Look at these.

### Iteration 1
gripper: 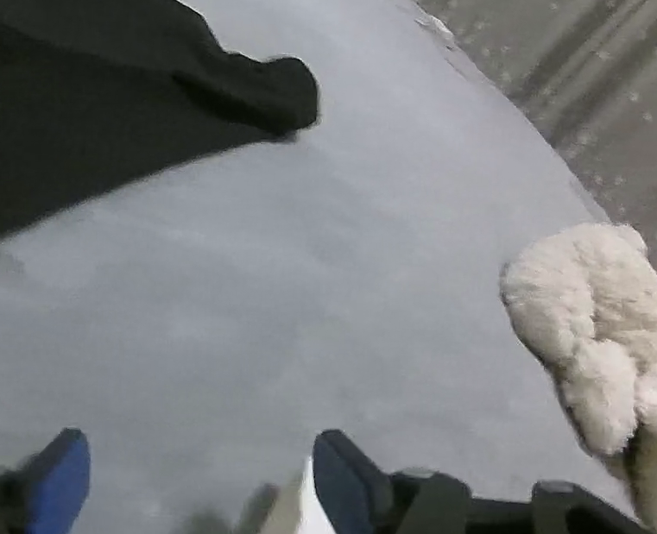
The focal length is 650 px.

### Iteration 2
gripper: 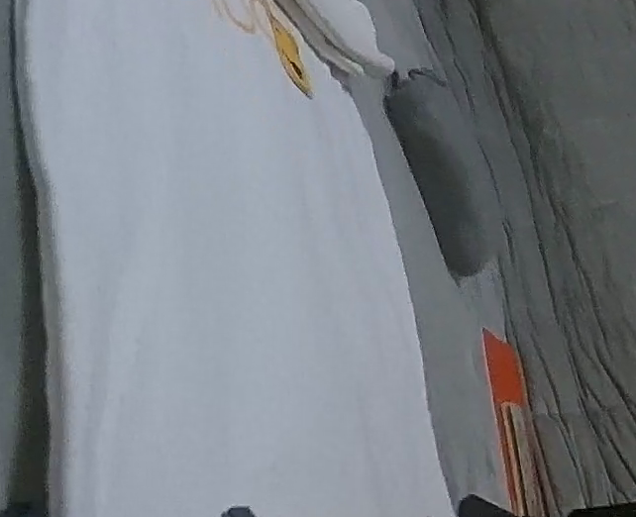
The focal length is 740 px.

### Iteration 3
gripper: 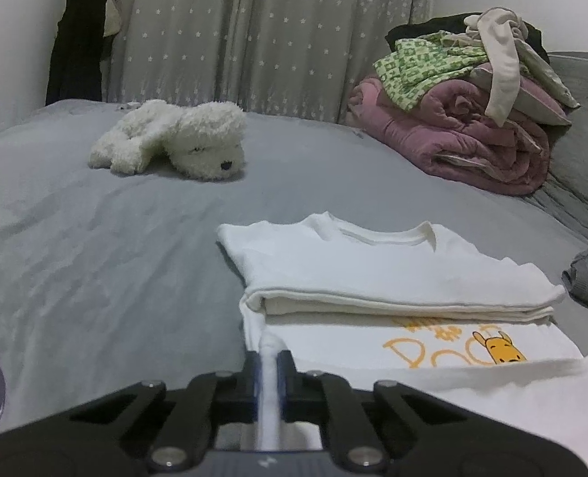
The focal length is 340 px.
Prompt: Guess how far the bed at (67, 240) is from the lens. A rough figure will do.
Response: Maybe 11 in.

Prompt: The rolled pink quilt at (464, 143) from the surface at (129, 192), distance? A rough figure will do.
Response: The distance is about 33 in.

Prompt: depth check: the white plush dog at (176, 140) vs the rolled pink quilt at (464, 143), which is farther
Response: The rolled pink quilt, by depth.

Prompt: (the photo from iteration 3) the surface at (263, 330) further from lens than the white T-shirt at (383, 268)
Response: no

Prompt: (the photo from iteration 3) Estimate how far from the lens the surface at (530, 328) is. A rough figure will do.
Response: 11 in, roughly.

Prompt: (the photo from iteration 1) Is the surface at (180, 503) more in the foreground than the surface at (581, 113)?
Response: yes

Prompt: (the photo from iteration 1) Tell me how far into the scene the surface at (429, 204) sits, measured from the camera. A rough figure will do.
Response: Around 19 in.

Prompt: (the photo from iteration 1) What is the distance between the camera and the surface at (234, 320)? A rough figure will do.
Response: The camera is 10 in from the surface at (234, 320).

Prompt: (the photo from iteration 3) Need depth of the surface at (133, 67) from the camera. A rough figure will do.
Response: That's 79 in.

